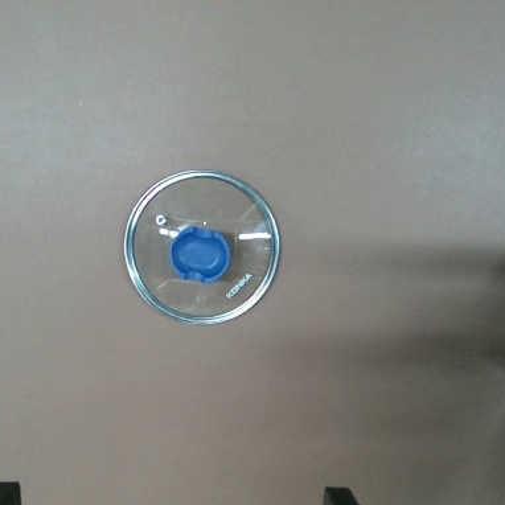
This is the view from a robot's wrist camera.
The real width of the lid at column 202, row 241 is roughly 171 millimeters.
